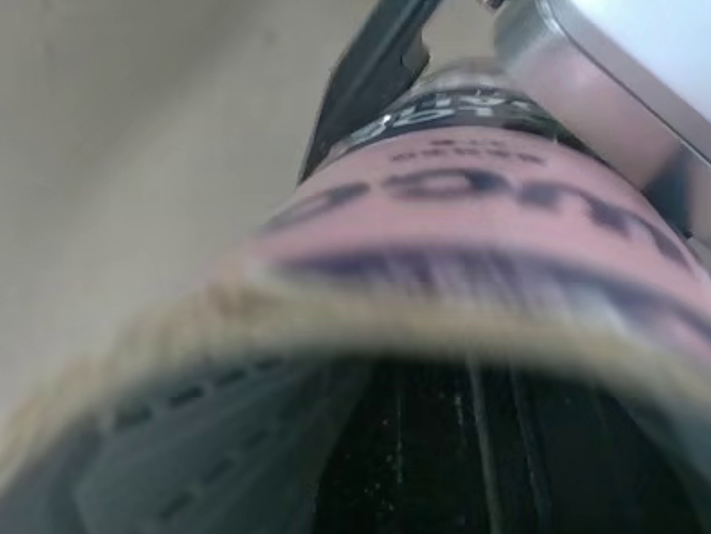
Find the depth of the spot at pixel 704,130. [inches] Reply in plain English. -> In camera coordinates, the spot at pixel 704,130 has a depth of 2.6 in.
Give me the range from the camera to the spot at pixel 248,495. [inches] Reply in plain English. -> From the lens, the spot at pixel 248,495 is about 2.9 in away.
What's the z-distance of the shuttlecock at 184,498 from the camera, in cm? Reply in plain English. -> From the viewpoint of this photo, the shuttlecock at 184,498 is 7.3 cm away.
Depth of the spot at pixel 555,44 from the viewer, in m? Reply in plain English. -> The depth of the spot at pixel 555,44 is 0.067 m.
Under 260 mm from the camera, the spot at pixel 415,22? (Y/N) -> Y
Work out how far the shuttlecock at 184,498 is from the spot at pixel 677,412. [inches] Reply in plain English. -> The vector from the shuttlecock at 184,498 to the spot at pixel 677,412 has a length of 1.9 in.
